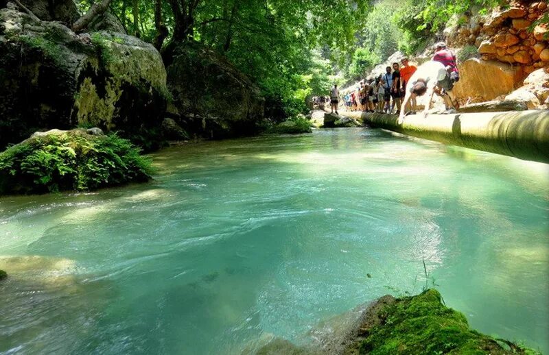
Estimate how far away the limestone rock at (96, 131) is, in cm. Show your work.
Edges: (86, 130), (103, 132)
Actual size ≈ 36.3 cm
Apparent size = √((103 - 86)² + (132 - 130)²) = 17 px
Focal length ≈ 360 px
Distance from the camera = focal length × actual size / apparent size = 360 × 36.3 / 17 = 768.7 cm
